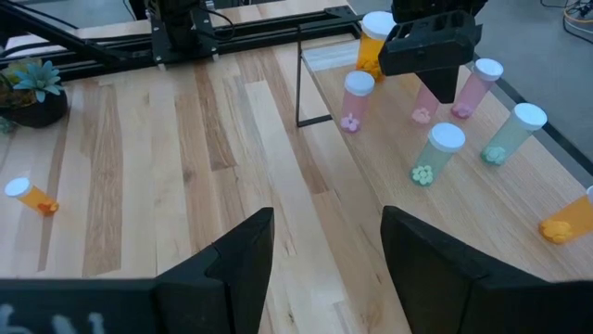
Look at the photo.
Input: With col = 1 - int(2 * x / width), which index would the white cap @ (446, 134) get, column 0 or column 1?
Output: Column 0.
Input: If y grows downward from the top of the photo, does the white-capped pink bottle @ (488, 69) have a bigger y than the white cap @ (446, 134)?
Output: No.
